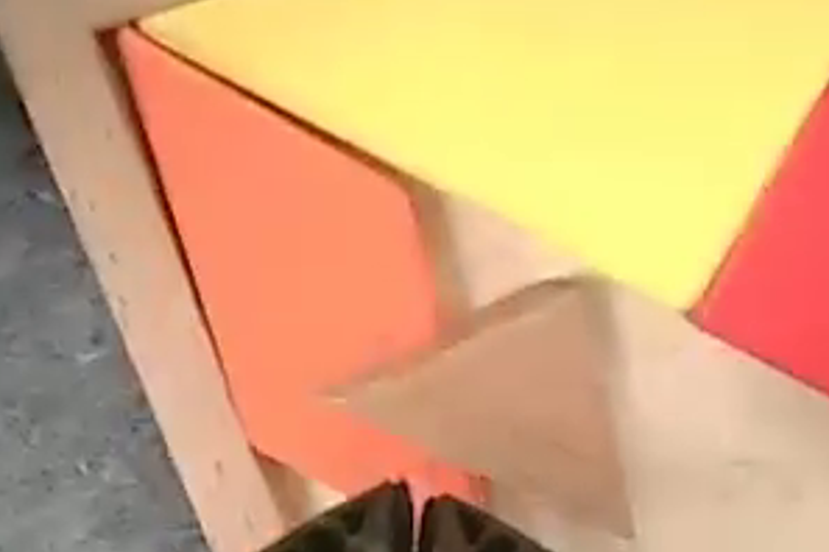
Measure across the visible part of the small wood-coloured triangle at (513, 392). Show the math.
Real size ≈ 2.5 cm
Opposite edges: (478, 473), (564, 279)
Apparent size = √((564 − 478)² + (473 − 279)²) = 212 px
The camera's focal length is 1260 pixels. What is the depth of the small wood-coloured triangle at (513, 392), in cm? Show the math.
Depth = focal length × real size ÷ apparent size = 1260 × 2.5 ÷ 212 = 14.9 cm
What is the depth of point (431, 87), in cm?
13.6
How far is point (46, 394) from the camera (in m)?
0.15
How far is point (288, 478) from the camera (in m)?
0.15
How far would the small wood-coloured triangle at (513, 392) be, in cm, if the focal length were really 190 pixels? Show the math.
Depth = focal length × real size ÷ apparent size = 190 × 2.5 ÷ 212 = 2.2 cm
